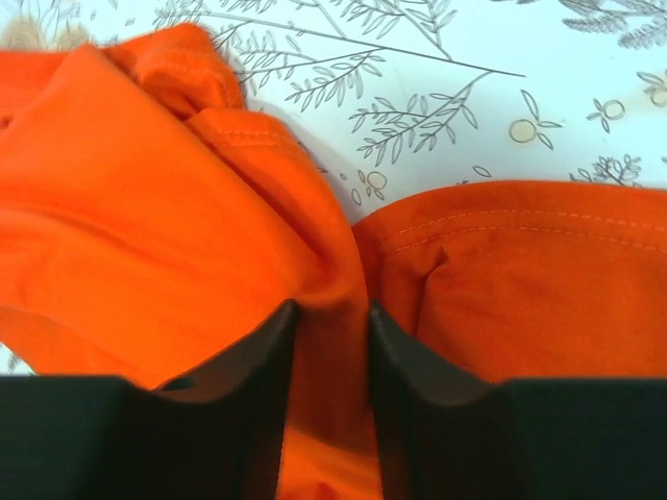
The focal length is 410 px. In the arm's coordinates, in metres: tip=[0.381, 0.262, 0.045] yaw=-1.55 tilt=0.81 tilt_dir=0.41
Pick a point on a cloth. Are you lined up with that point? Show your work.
Cloth: pixel (156, 234)
Going straight down, the gripper lands at: (330, 307)
Error right in the image: about -0.074 m
Error up in the image: about 0.024 m
Image right, in the arm's axes = (cos(yaw), sin(yaw)) = (cos(-1.55), sin(-1.55)) = (0.021, -1.000)
Image up, in the arm's axes = (-sin(yaw), cos(yaw)) = (1.000, 0.021)
Move = error right * image right + error up * image up = -0.074 * (0.021, -1.000) + 0.024 * (1.000, 0.021) = (0.022, 0.075) m
Target = tip + move = (0.381, 0.262) + (0.022, 0.075) = (0.403, 0.337) m
Length of the move = sqrt(0.022^2 + 0.075^2) = 0.078 m
Lined up (within 0.02 m)? 0.078 >= 0.02, so no
